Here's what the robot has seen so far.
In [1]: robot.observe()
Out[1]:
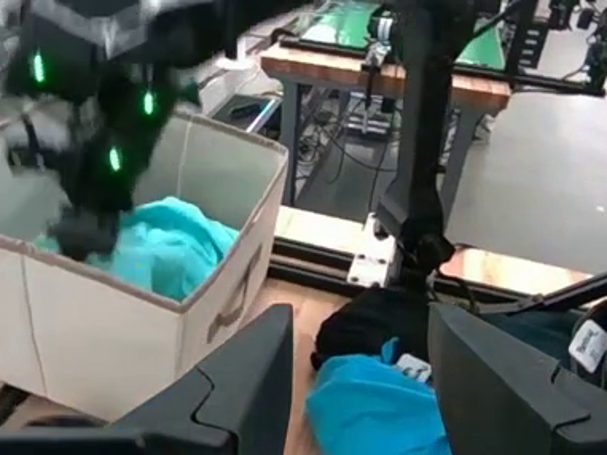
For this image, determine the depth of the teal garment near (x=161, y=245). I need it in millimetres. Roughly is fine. 543
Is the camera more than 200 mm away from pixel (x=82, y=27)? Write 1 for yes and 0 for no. 1
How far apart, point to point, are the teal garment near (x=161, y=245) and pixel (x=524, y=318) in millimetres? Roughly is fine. 433
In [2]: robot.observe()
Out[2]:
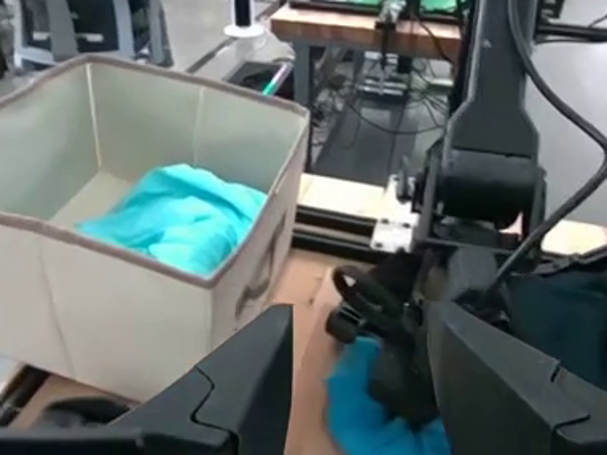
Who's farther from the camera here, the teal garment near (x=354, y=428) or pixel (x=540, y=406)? teal garment near (x=354, y=428)
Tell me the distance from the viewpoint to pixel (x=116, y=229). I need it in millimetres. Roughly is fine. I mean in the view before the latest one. 431
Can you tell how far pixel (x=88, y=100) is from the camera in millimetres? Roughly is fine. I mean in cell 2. 652
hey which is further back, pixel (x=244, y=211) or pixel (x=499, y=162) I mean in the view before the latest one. pixel (x=499, y=162)
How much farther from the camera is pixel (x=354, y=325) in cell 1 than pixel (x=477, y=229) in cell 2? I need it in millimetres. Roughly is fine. 250
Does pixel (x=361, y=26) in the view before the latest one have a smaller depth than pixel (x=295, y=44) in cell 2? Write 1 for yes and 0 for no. 0
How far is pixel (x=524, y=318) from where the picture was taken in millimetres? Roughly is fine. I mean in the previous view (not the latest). 615
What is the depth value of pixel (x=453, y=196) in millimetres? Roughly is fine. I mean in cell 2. 363
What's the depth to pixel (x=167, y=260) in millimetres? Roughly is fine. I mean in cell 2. 495
